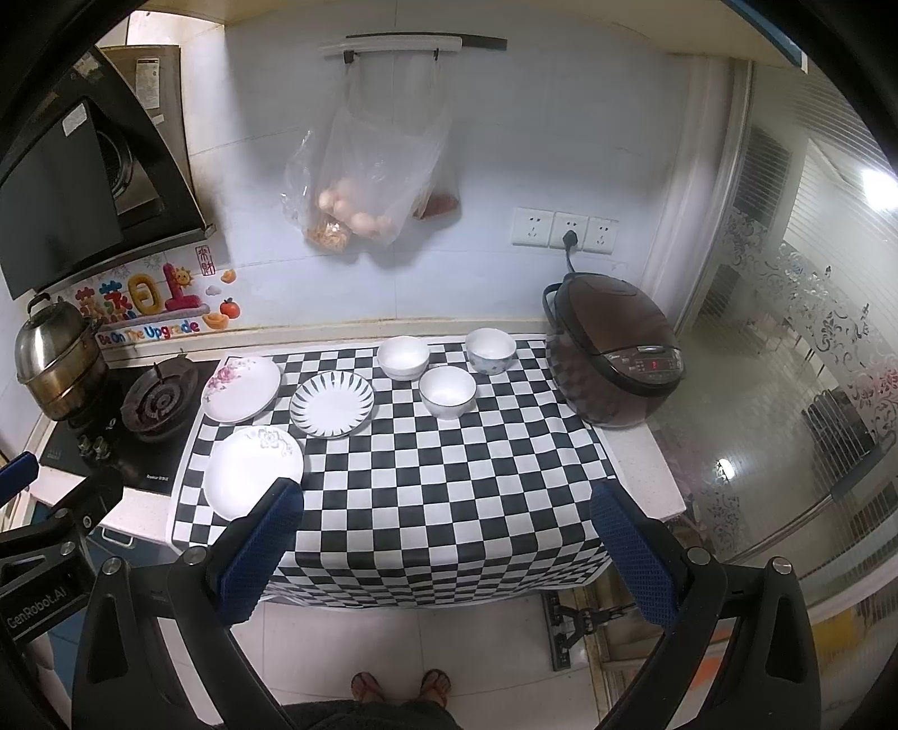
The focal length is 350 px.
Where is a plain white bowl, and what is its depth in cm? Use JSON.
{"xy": [403, 358], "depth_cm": 75.3}
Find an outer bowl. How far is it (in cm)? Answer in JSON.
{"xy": [491, 348], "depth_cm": 76.1}
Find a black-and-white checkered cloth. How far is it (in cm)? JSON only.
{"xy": [422, 510], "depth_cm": 54.5}
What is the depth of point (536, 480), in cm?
59.3
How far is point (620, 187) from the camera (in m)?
0.626
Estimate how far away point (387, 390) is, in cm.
74.0
